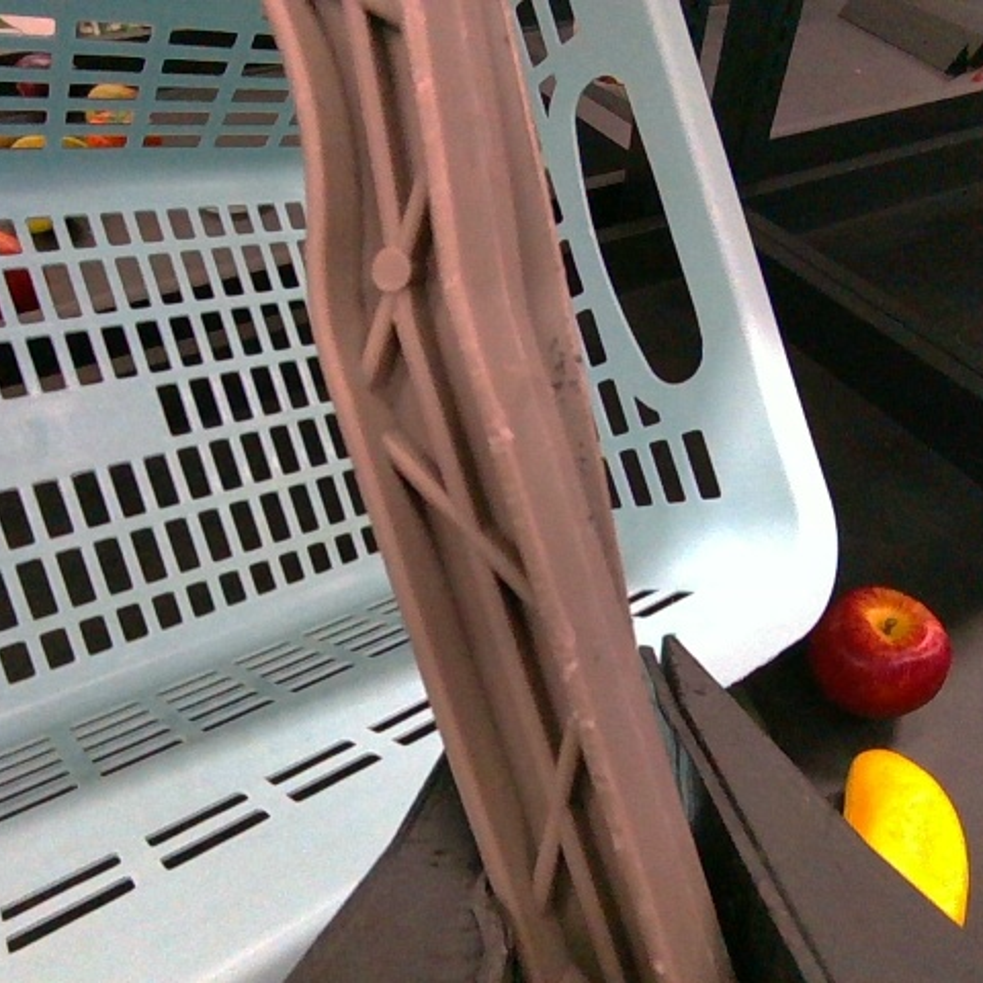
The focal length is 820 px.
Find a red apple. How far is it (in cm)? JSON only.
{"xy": [879, 646], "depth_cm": 46.0}
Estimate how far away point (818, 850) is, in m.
0.06
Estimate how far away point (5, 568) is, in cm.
30.5
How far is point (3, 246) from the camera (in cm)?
37.9
